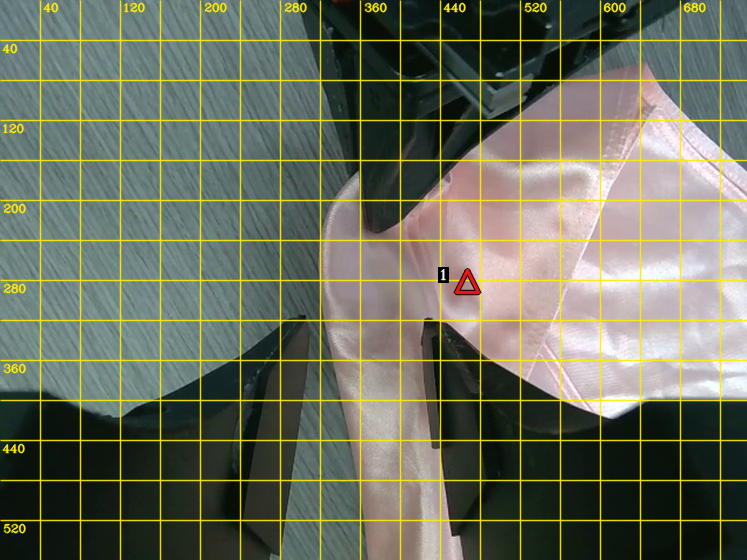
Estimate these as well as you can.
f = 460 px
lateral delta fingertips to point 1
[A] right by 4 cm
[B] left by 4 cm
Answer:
[A] right by 4 cm
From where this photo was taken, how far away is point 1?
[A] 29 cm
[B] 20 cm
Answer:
[B] 20 cm
